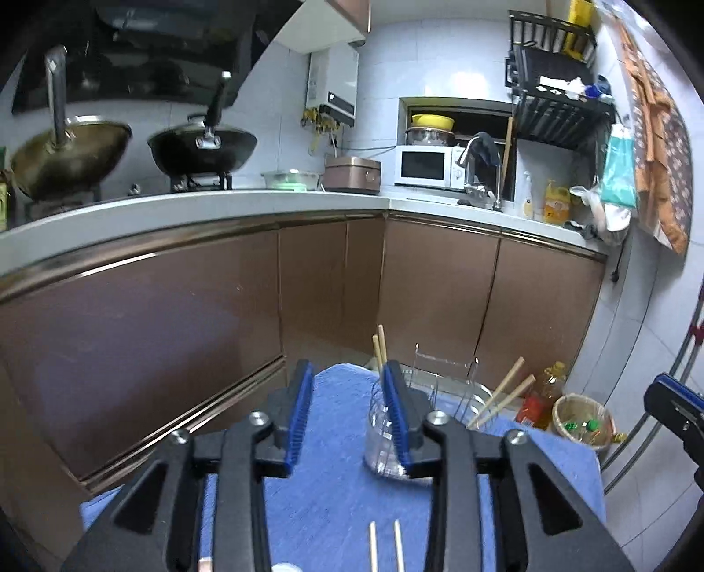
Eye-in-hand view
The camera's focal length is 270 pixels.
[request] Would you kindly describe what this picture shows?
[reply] A robot gripper reaches over a blue-covered surface with chopsticks and a wire basket, in a tiled kitchen with brown cabinets, pans and a microwave.
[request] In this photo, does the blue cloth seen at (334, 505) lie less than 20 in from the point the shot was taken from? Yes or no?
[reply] Yes.
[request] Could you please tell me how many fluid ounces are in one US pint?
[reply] There are 16 US fluid ounces in one US pint.
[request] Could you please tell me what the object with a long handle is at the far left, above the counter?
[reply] It is a metal wok or frying pan.
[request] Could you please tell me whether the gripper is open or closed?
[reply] It is open.
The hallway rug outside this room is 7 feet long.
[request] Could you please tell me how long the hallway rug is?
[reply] The hallway rug is 7 feet long.
